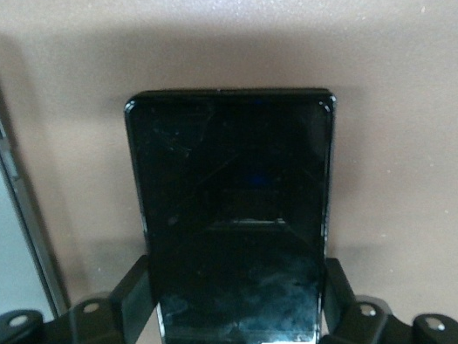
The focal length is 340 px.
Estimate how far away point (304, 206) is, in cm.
12.6
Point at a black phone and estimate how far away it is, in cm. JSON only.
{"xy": [232, 163], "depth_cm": 12.0}
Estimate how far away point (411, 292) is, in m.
0.16
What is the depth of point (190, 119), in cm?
11.5
